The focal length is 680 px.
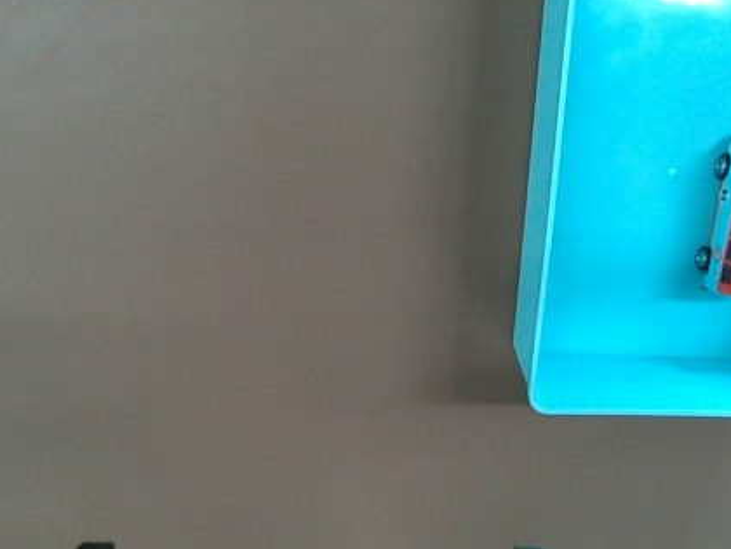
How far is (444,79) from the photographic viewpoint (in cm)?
51.6

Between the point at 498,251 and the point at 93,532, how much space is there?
442 millimetres

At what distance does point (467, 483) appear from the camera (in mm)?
590

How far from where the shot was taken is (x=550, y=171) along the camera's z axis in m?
0.44

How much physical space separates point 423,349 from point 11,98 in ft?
1.24

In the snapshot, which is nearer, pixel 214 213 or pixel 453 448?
pixel 214 213

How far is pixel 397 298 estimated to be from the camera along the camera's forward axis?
1.816ft

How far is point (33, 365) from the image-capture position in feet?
1.86

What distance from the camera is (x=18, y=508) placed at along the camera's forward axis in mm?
597

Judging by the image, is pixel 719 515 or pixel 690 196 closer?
pixel 690 196

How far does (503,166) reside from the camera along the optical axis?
1.739 feet

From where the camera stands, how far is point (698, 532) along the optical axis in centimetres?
60.1

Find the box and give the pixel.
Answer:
[554,243]

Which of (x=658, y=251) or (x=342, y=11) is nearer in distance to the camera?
(x=342, y=11)

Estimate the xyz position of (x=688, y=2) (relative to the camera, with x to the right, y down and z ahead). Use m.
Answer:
(0.238, -0.199, 0.505)

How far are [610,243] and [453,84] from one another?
17.8 cm

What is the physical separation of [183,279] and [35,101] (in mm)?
174

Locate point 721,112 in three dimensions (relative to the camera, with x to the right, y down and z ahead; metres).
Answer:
(0.273, -0.124, 0.522)
